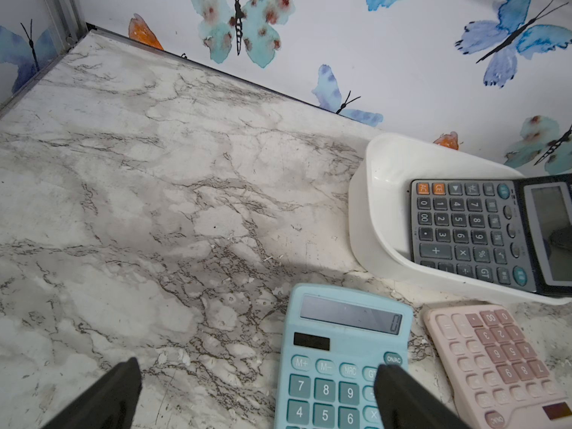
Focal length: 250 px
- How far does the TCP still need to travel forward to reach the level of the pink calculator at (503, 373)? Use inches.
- About 4.1 inches.
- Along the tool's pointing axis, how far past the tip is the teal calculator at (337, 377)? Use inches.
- About 3.1 inches.
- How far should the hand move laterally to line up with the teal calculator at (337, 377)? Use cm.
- Right by 6.9 centimetres.
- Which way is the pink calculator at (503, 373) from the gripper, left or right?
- Right.
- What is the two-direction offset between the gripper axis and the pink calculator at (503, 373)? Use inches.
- Right by 9.8 inches; down by 5.8 inches.
